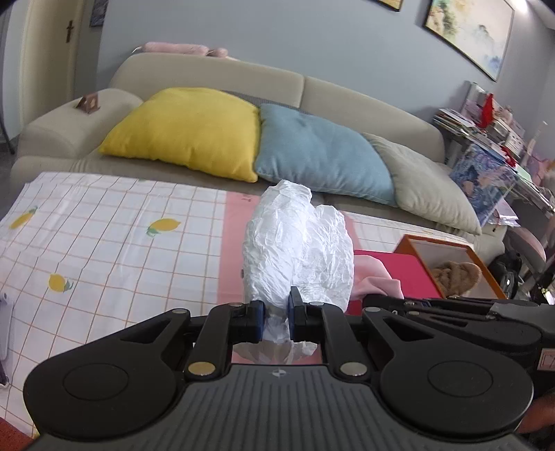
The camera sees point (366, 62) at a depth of 1173 millimeters.
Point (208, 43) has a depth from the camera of 1060 millimeters.
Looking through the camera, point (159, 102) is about 624 millimeters away.
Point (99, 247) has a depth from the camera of 346 millimeters.
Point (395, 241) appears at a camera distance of 581 millimeters.
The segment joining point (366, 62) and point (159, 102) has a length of 1160 millimeters.
